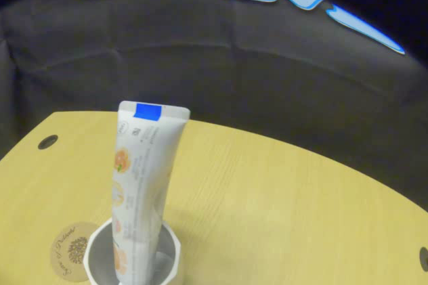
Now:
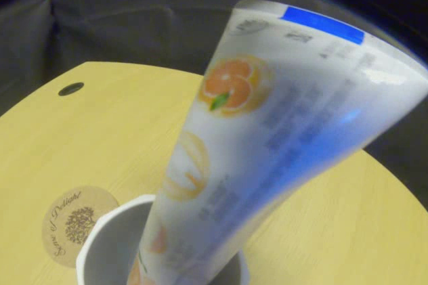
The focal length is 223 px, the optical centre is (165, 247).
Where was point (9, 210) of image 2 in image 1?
[18, 248]
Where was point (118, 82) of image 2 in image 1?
[85, 134]
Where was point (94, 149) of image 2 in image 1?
[78, 193]
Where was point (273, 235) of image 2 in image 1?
[222, 231]
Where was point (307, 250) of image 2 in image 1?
[252, 237]
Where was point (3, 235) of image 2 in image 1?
[16, 268]
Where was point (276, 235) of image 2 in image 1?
[224, 231]
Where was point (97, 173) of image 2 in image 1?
[84, 211]
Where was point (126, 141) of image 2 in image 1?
[102, 183]
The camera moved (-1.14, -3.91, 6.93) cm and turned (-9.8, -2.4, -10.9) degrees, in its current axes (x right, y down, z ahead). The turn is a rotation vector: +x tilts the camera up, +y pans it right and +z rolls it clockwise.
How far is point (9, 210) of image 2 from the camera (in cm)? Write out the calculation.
Same point in image 1: (18, 248)
Lens distortion: too large to triangulate
Estimated depth ≈ 24.5 cm
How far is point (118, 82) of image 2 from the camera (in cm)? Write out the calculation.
Same point in image 1: (85, 134)
Lens distortion: too large to triangulate
Estimated depth ≈ 28.7 cm
